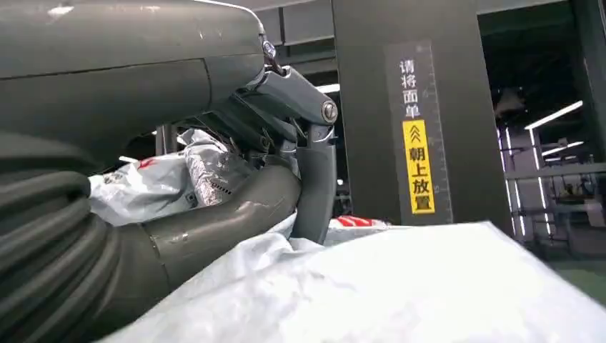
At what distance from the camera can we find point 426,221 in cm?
27.1

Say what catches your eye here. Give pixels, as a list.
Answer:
- crumpled white parcel [400, 286]

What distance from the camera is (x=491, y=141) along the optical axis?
26.5cm

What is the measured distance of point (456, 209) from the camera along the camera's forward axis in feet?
0.87
